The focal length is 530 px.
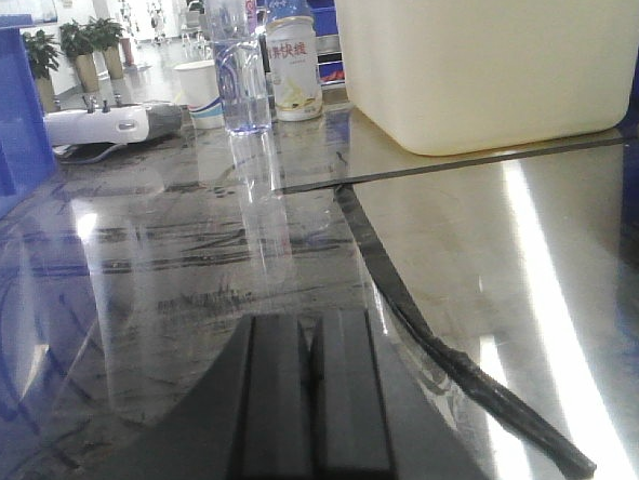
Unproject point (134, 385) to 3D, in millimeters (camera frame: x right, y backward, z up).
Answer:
(-87, -252, -68)

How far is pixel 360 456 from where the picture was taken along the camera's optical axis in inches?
2.94

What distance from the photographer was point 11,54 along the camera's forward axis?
20.07 inches

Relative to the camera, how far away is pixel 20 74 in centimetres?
52.7

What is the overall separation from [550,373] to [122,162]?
0.525 m

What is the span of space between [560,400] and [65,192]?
0.484 metres

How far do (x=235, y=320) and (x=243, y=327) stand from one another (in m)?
0.190

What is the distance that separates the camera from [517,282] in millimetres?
296

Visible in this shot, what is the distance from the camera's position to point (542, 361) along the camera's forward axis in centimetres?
23.8

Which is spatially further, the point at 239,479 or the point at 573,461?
the point at 573,461

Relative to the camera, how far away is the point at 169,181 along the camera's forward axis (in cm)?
53.6

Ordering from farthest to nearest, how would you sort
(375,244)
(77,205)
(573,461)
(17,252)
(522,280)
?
(77,205), (17,252), (375,244), (522,280), (573,461)

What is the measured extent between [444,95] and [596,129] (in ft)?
0.514

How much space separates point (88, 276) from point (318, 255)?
15.7 centimetres

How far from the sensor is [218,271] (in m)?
0.347

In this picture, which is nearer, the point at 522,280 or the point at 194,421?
the point at 194,421

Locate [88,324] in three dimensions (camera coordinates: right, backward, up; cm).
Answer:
(-13.2, -30.4, -4.8)

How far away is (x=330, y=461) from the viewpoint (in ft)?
0.233

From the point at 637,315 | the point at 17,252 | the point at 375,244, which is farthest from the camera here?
the point at 17,252

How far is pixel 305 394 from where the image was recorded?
8.6 cm

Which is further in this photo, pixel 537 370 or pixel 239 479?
pixel 537 370

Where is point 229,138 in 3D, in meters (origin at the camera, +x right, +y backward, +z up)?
(-0.114, -0.666, 0.129)

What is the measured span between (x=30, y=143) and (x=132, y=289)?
307mm
